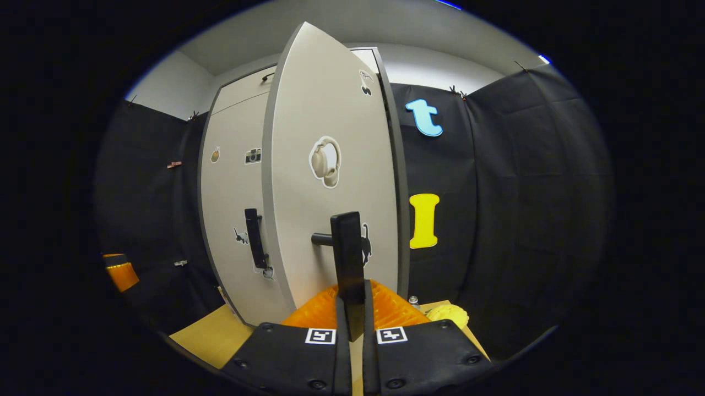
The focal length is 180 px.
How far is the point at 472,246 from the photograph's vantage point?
66.3 centimetres

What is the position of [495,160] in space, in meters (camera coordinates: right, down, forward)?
(0.606, -0.204, 0.555)

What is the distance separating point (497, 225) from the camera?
1.811 feet

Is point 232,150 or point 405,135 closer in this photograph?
point 232,150

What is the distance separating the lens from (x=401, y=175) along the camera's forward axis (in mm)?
229

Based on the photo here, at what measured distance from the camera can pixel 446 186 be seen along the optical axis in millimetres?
663

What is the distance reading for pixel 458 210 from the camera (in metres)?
0.66

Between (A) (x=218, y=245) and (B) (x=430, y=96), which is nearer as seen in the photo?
(A) (x=218, y=245)

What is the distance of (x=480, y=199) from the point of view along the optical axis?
0.64m

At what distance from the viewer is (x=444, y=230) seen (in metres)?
0.67

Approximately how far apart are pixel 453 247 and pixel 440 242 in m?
0.08

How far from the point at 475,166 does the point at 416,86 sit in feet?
1.73

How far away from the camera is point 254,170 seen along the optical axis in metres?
0.27

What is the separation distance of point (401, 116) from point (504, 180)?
533mm

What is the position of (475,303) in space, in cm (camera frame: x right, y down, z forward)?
(59.1, 55.9, 56.3)

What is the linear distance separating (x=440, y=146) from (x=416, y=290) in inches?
28.95

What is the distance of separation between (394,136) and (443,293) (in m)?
0.85

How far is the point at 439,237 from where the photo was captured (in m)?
0.67

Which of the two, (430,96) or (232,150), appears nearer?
(232,150)

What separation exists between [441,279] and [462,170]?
56.8 centimetres

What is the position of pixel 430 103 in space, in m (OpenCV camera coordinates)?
(0.361, -0.528, 0.652)
